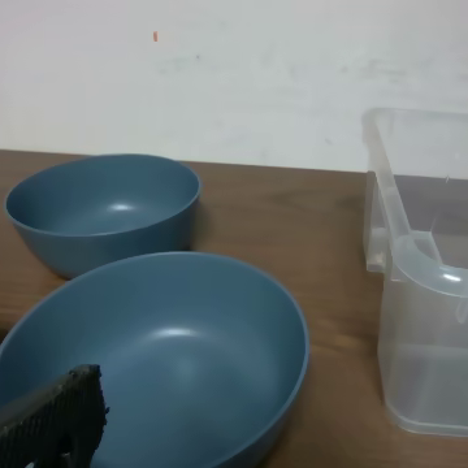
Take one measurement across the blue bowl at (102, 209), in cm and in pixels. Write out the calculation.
True size ≈ 15.8 cm
Opposite edges: (19, 232), (201, 186)
Size in pixels = √((201 - 19)² + (232 - 186)²) = 188 px
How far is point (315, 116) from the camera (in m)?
0.573
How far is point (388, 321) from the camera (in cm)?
25.9
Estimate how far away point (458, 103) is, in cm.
55.6
